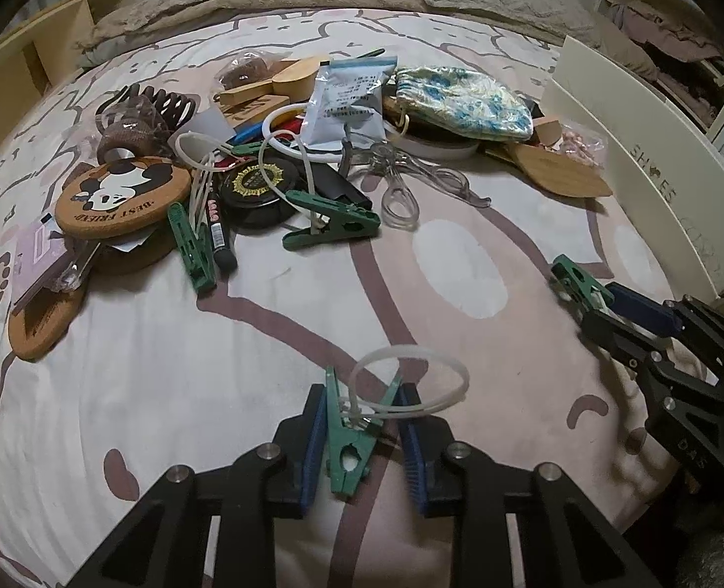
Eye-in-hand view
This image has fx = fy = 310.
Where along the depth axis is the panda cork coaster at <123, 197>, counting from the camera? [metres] Its depth is about 0.132 metres.
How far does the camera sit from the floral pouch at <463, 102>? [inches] The camera is 7.3 inches from the floral pouch at <463, 102>.
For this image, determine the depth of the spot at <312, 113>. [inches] Approximately 8.2 inches.
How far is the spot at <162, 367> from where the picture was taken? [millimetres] It's roughly 122 millimetres from the lens.
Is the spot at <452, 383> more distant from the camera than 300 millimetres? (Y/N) N.
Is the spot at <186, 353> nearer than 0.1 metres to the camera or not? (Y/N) N.
